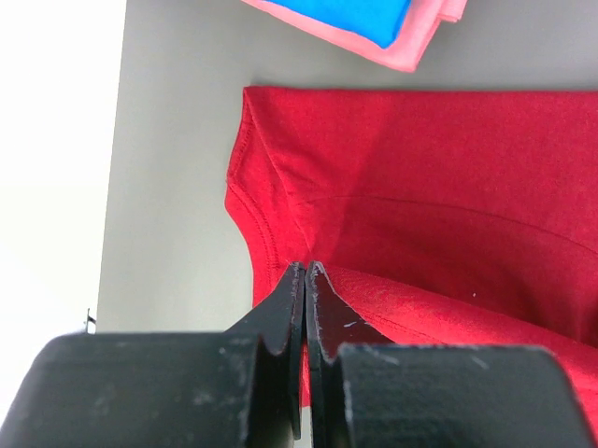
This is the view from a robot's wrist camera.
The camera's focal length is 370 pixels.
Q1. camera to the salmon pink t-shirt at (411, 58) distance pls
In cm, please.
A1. 19.6 centimeters.

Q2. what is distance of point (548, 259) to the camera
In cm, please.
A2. 21.3 centimeters.

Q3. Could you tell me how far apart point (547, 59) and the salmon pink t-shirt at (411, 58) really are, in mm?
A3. 71 millimeters.

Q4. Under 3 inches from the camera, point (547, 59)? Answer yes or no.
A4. No.

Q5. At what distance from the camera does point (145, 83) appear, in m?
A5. 0.300 meters.

